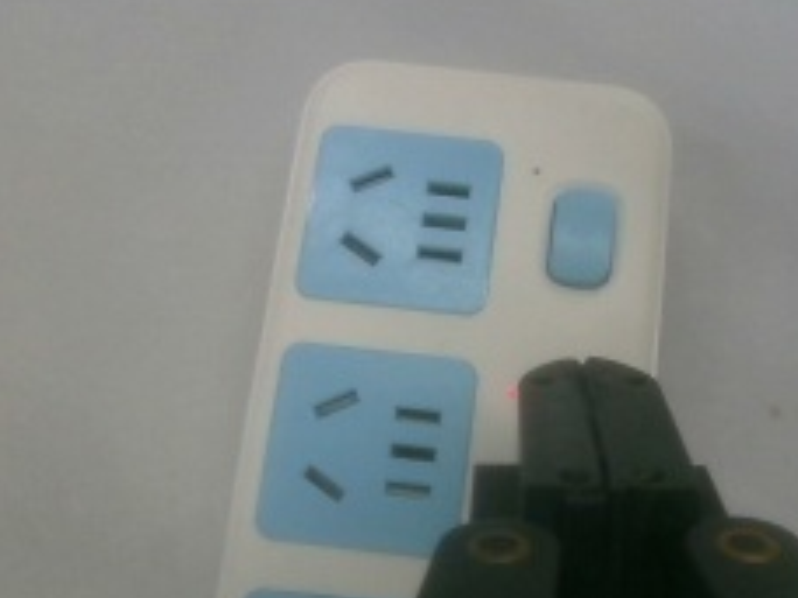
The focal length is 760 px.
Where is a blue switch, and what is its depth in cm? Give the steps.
Pixel: (579, 236)
Opposite edges: (577, 288), (588, 187)
Size in pixels = √((588 - 577)² + (288 - 187)²) = 102 px
Actual size ≈ 1.9 cm
Depth = focal length × actual size / size in pixels = 760 × 1.9 / 102 = 14.2 cm
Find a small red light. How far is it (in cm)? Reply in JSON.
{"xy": [519, 393], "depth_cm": 10.0}
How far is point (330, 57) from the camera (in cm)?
17.6
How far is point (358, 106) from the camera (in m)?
0.143
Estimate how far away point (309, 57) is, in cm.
17.6
